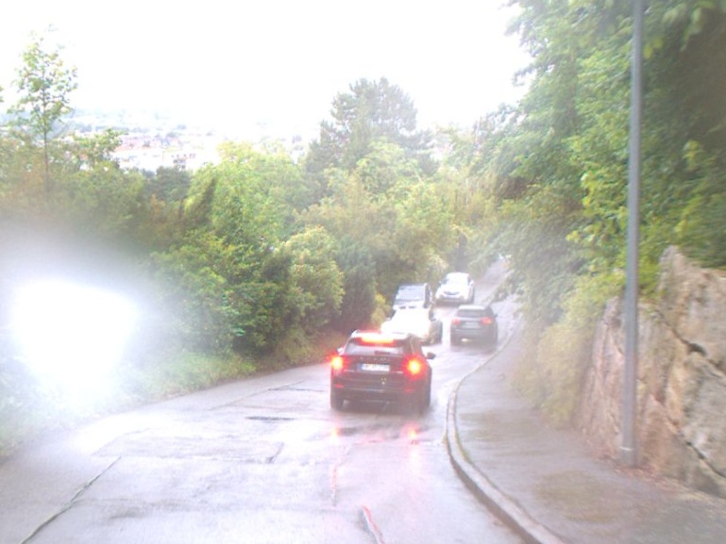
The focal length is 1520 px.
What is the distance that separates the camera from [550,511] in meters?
12.4

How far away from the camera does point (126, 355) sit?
28.9m

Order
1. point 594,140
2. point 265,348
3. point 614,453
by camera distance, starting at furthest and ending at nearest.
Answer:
1. point 265,348
2. point 594,140
3. point 614,453

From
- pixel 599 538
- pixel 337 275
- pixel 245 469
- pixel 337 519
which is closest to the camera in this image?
pixel 599 538

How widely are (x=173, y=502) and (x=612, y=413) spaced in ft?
21.7

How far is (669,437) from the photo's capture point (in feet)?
47.9

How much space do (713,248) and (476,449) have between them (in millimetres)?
5314

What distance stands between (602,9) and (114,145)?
18.0 metres

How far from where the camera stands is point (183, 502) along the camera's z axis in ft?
46.4

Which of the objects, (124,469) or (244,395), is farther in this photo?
(244,395)

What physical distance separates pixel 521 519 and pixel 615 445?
19.4 feet

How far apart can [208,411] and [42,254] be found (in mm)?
4803

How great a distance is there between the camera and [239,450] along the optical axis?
20.2 meters

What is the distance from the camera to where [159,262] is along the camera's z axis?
34932 millimetres

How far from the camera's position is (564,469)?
15516mm

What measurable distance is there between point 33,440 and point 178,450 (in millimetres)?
2009

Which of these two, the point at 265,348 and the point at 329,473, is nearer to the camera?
the point at 329,473

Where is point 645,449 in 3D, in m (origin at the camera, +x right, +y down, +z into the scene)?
(2.80, 1.69, 15.34)

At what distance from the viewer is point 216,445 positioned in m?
20.8

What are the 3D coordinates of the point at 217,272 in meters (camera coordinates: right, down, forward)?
(-3.81, 0.01, 39.70)

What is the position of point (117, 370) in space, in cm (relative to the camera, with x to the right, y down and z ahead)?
(-457, 175, 2807)

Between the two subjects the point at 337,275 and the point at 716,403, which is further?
the point at 337,275

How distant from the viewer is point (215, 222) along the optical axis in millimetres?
41635
